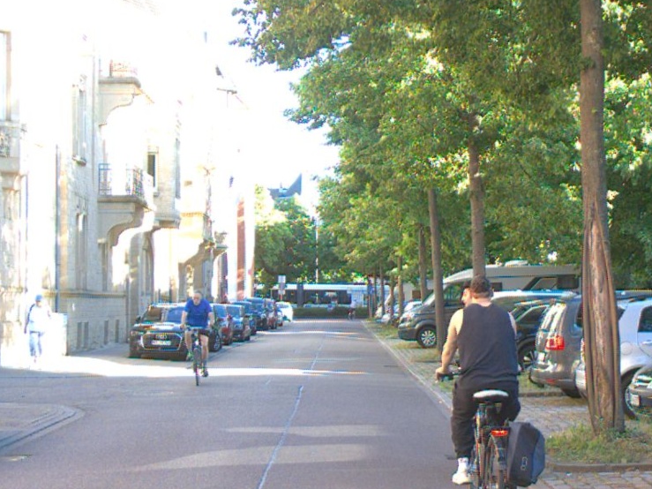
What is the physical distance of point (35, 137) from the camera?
119 ft

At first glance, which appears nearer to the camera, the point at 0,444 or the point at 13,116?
the point at 0,444

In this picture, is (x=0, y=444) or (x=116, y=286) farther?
(x=116, y=286)

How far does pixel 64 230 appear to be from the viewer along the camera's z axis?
39514 mm

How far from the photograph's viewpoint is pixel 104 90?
147 ft

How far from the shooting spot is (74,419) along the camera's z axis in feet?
63.9

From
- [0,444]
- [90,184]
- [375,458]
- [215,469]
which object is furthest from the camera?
[90,184]

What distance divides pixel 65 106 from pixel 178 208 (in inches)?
643

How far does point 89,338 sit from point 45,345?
33.3 feet

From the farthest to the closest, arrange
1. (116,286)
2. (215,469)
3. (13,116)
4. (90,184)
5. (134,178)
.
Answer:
(134,178), (116,286), (90,184), (13,116), (215,469)

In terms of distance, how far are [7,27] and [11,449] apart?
1922 cm

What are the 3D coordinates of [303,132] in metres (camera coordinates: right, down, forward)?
(-0.64, -3.03, 40.84)

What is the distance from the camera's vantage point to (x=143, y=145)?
2122 inches

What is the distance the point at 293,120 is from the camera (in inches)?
1591

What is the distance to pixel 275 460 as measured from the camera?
14.4 metres

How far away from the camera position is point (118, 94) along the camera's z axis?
146ft

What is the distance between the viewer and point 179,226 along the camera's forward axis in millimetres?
56106

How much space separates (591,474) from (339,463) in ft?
8.22

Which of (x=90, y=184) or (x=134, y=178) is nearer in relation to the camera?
(x=90, y=184)

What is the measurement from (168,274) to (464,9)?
160 feet

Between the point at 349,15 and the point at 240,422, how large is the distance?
21.3ft

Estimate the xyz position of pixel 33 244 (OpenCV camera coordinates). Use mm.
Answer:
(-7494, -9, 36928)

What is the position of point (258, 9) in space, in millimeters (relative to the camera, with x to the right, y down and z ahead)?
(-757, -2495, 15992)
